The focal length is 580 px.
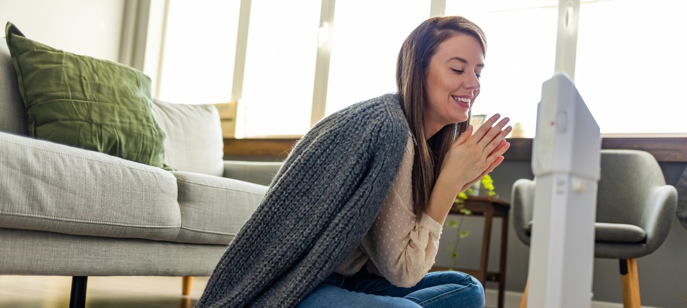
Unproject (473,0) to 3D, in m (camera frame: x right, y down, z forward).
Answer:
(0.76, -0.90, 3.43)

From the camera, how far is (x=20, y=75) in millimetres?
1785

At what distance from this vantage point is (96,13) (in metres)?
3.80

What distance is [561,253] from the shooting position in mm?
512

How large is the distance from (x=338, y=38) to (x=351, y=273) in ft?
8.91

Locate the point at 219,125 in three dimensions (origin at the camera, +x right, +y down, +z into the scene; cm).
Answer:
(-60, -14, 282)

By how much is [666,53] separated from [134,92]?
2.55 metres

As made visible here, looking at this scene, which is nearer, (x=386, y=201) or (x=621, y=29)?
(x=386, y=201)

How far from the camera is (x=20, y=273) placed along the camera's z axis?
1.33 m

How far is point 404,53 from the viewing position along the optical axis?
1.25 m

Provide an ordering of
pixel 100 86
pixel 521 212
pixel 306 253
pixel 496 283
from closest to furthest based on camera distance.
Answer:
pixel 306 253, pixel 100 86, pixel 521 212, pixel 496 283

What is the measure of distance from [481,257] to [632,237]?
2.46ft

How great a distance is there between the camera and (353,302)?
99 cm

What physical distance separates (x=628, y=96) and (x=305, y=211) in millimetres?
2532

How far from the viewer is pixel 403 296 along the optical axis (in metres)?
1.25

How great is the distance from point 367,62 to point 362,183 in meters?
2.71

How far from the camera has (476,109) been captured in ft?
10.7

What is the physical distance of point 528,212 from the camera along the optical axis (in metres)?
2.54

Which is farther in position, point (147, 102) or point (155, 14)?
point (155, 14)

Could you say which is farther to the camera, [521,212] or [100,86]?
[521,212]

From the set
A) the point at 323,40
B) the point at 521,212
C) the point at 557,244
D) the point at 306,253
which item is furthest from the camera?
the point at 323,40

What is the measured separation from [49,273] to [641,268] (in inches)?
98.8

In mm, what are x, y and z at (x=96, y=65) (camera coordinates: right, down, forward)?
(-839, -303, 1987)
